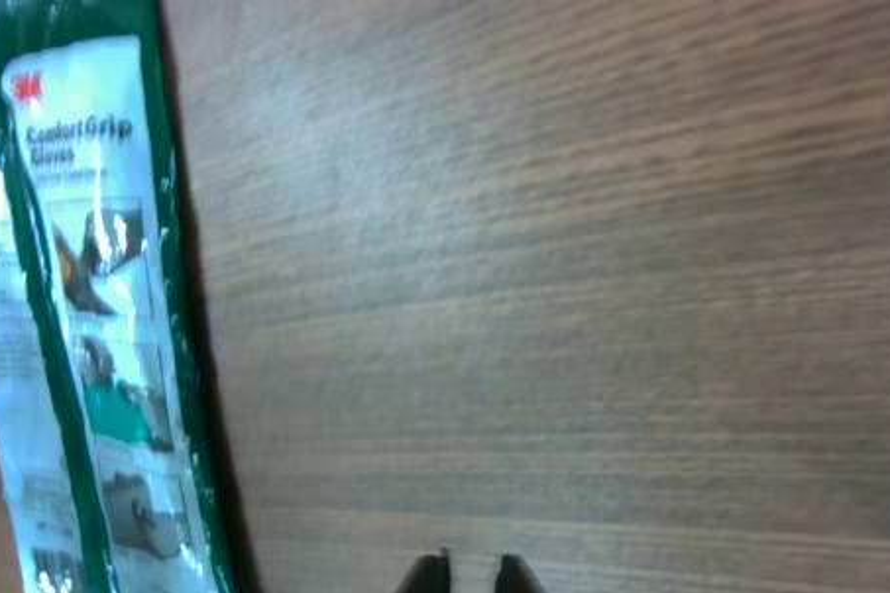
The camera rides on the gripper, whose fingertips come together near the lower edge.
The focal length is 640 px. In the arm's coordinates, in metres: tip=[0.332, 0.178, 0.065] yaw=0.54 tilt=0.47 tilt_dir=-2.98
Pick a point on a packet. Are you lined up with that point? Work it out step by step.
Packet: pixel (34, 71)
Going straight down, the gripper lands at: (601, 420)
Offset right in the image: about -0.191 m
Offset up in the image: about 0.094 m
Image right, in the arm's axes = (cos(yaw), sin(yaw)) = (cos(0.54), sin(0.54)) = (0.858, 0.514)
Image up, in the arm's axes = (-sin(yaw), cos(yaw)) = (-0.514, 0.858)
Move = offset right * image right + offset up * image up = -0.191 * (0.858, 0.514) + 0.094 * (-0.514, 0.858) = (-0.212, -0.018) m
Target = tip + move = (0.332, 0.178) + (-0.212, -0.018) = (0.120, 0.160) m
Distance to move = sqrt((-0.212)^2 + (-0.018)^2) = 0.213 m
Lined up (within 0.02 m)? 0.213 >= 0.02, so no
